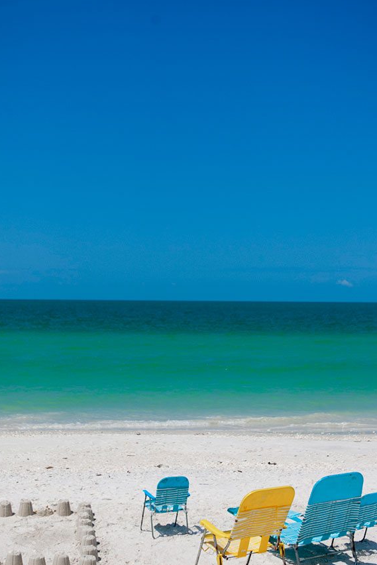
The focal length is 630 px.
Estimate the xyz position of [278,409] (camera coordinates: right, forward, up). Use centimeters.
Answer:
(267, 1871, -377)

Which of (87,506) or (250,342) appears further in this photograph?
(250,342)

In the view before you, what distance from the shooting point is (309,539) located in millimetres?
5897

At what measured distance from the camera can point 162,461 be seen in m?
11.3

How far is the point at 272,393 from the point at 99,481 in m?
12.9

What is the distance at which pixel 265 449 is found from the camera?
1301cm

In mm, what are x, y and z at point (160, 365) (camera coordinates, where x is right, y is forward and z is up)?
(-1327, 29170, -3903)

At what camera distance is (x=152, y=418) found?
56.0 feet

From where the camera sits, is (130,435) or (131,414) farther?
(131,414)

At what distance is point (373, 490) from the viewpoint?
30.0 feet

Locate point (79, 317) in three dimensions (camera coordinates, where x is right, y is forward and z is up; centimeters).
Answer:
(-1381, 7898, -449)

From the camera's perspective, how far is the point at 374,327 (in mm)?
66667

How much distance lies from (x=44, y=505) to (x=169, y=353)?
27.8 meters

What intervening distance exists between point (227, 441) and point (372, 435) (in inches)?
154

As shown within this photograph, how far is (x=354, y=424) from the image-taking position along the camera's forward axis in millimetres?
16852

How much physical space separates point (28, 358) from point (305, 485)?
2544 cm

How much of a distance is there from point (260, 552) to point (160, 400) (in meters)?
14.3

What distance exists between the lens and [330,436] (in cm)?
1520

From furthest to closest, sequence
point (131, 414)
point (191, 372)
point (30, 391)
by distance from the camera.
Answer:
1. point (191, 372)
2. point (30, 391)
3. point (131, 414)

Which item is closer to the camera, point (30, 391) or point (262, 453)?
point (262, 453)

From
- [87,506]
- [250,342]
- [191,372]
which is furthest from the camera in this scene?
[250,342]

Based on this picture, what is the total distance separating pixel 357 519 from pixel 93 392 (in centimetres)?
1564

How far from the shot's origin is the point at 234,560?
20.8ft
